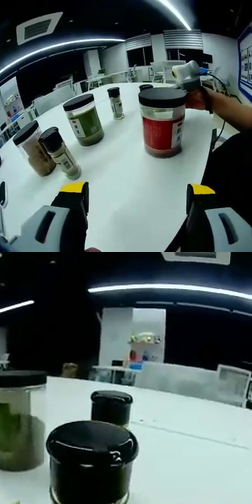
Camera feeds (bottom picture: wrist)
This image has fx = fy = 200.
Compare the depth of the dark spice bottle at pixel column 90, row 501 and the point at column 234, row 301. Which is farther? the point at column 234, row 301
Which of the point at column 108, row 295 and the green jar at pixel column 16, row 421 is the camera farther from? the point at column 108, row 295
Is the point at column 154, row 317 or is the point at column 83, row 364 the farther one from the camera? the point at column 83, row 364
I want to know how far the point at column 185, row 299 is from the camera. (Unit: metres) 4.56 metres
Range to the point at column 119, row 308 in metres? 5.42 metres
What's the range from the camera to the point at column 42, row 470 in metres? 0.22 metres
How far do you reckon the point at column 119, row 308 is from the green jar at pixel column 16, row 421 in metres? 5.59 metres
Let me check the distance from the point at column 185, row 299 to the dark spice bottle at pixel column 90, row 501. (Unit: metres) 5.15 metres
